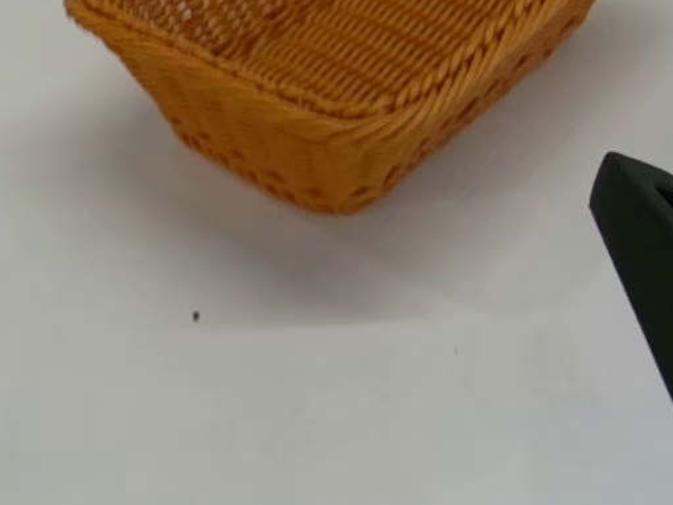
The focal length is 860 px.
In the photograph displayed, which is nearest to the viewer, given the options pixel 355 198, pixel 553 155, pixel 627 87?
pixel 355 198

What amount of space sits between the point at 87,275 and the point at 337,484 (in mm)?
151

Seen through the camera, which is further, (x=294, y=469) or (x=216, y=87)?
(x=216, y=87)

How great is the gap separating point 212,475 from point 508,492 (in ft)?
0.348

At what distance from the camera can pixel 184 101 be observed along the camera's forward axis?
0.385 meters

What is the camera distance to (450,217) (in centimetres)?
40.9

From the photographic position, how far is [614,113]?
462mm

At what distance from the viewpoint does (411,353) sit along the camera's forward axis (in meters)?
0.356

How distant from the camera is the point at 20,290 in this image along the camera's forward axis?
1.232 feet

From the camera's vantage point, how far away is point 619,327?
1.201ft

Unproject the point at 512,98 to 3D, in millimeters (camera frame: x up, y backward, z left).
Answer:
(83, -471, -92)

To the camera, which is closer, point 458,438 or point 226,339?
point 458,438

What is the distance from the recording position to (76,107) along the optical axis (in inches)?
18.40

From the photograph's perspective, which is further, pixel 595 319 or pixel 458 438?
pixel 595 319

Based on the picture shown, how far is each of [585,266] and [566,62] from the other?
0.154 meters

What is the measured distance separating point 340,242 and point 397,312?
0.048 m

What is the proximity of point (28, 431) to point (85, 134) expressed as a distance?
0.609 feet

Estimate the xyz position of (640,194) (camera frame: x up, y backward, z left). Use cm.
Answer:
(0.8, -11.7, -3.9)

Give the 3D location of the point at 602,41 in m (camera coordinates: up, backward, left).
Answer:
(0.121, -0.505, -0.149)

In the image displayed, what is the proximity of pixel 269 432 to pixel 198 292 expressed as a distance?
78 millimetres

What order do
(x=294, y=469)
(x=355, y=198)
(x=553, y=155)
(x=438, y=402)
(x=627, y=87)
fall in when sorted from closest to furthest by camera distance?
(x=294, y=469) < (x=438, y=402) < (x=355, y=198) < (x=553, y=155) < (x=627, y=87)

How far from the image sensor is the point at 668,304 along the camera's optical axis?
111 mm

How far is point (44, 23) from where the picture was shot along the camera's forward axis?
530 millimetres
